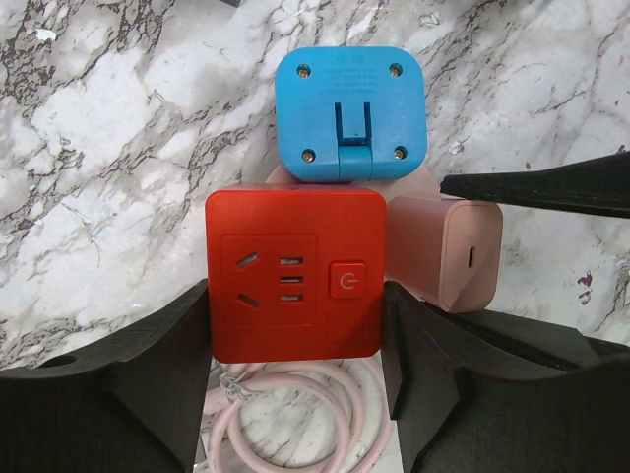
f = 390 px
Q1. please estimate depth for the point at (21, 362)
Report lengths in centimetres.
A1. Looks like 20.8 cm.

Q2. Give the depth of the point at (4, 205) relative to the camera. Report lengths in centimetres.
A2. It's roughly 19.4 cm from the lens.

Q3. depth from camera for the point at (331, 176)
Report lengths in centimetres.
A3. Estimated at 16.5 cm.

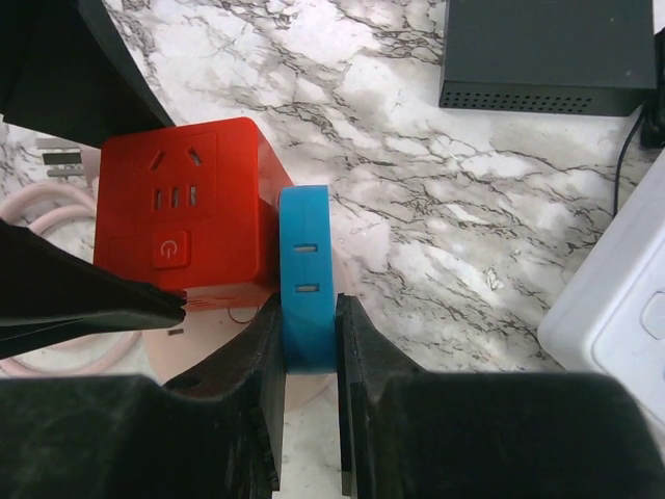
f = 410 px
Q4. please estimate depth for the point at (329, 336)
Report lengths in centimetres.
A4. Looks like 12.2 cm.

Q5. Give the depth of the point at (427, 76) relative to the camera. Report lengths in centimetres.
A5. It's roughly 23.3 cm from the lens.

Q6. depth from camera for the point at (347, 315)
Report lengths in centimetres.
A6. Estimated at 12.0 cm.

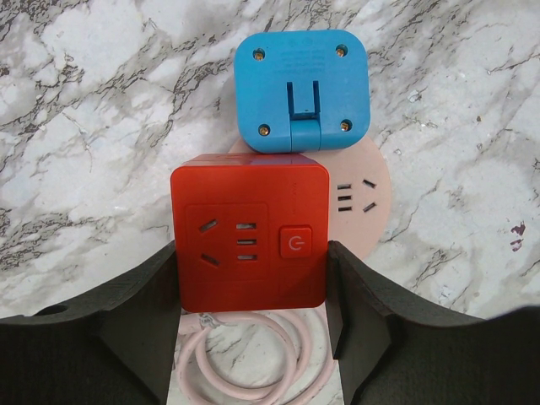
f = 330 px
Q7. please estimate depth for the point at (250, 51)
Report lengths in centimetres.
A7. Looks like 15.6 cm.

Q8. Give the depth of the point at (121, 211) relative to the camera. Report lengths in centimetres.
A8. It's roughly 20.9 cm from the lens.

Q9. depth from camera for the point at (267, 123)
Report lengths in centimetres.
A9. Estimated at 15.8 cm.

